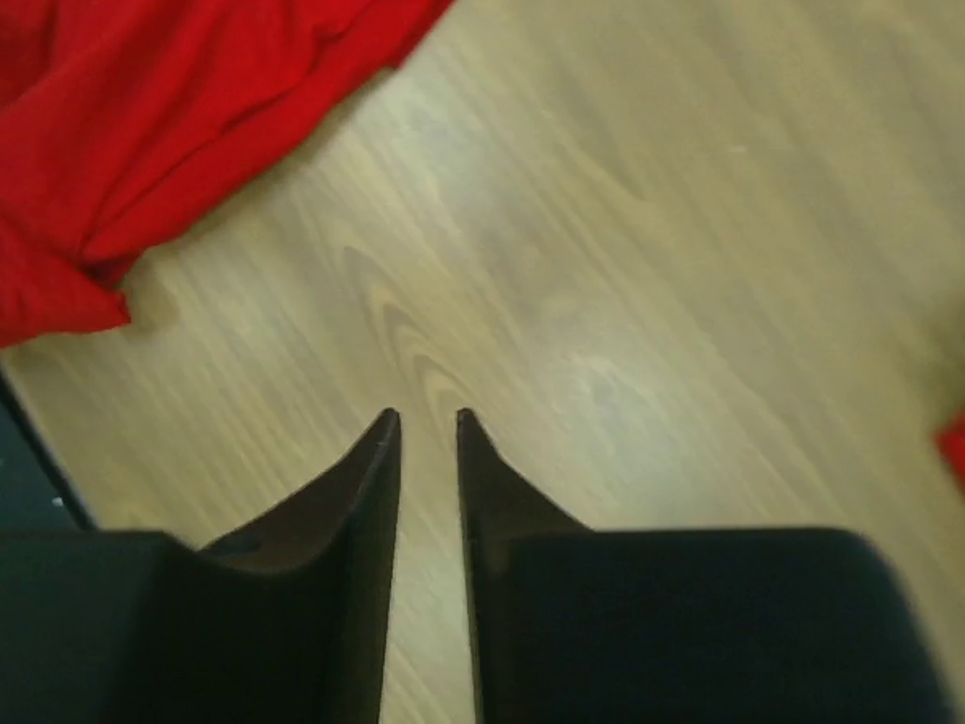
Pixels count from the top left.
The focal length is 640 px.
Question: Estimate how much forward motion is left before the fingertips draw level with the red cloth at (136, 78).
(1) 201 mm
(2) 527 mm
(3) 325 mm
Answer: (1)

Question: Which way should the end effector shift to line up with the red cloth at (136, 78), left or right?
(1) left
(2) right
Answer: (1)

